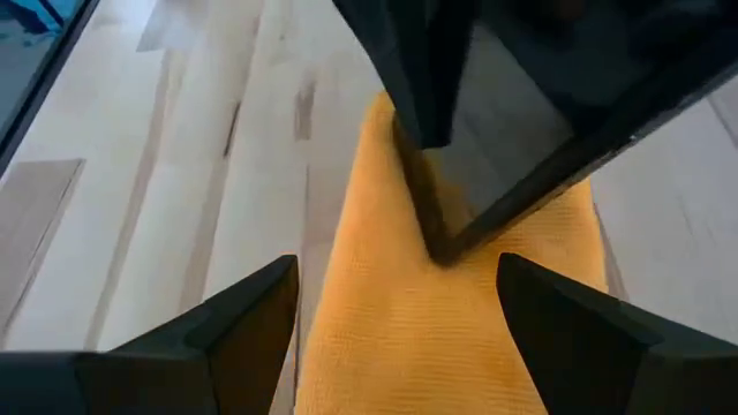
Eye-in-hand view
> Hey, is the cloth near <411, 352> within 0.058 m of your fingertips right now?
yes
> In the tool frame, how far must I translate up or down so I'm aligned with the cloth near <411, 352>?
down: 0.034 m
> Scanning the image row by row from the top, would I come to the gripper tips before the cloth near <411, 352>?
yes
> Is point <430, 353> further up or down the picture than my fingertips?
down
